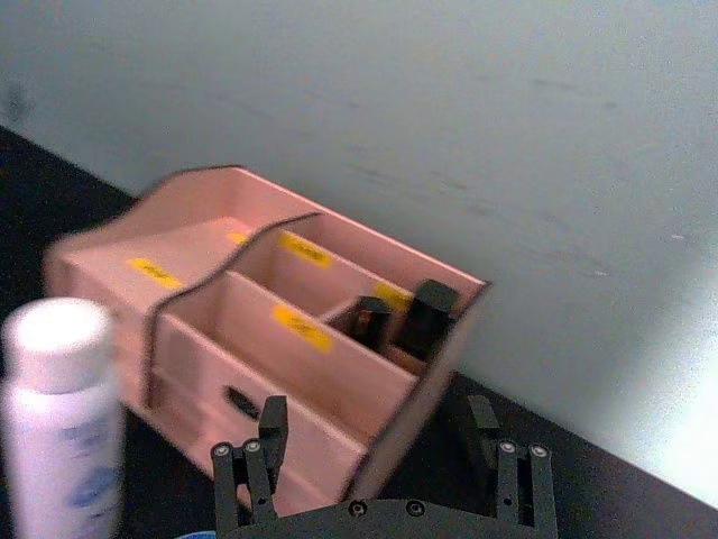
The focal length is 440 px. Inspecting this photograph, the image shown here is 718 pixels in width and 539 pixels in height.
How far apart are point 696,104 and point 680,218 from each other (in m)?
0.086

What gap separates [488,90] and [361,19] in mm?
143

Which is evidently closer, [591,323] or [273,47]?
[591,323]

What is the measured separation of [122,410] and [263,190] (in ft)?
0.751

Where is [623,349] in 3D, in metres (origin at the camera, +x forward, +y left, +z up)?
(0.403, -0.245, -0.074)

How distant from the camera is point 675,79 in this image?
327 mm

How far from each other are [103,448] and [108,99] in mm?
580

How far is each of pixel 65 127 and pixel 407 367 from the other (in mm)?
691

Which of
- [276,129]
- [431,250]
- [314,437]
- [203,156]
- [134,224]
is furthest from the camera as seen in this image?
[203,156]

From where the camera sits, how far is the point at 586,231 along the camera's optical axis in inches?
15.26

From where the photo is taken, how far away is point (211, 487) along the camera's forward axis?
28.7cm

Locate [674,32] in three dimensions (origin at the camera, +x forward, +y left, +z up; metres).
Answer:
(0.319, -0.232, 0.173)

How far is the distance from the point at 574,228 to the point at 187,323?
33.3 centimetres

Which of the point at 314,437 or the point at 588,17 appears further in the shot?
the point at 588,17

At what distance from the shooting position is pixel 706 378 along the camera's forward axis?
14.88 inches

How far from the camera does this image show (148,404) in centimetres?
31.5

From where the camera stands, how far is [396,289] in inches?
12.88

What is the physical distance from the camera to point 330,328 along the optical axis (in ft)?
0.969

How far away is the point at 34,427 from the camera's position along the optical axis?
179mm

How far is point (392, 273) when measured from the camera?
386 millimetres

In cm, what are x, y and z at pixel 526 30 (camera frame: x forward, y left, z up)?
(36.2, -14.1, 19.7)

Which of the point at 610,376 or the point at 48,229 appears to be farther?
the point at 48,229

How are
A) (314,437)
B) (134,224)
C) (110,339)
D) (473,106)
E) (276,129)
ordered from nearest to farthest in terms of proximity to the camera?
(110,339), (314,437), (134,224), (473,106), (276,129)
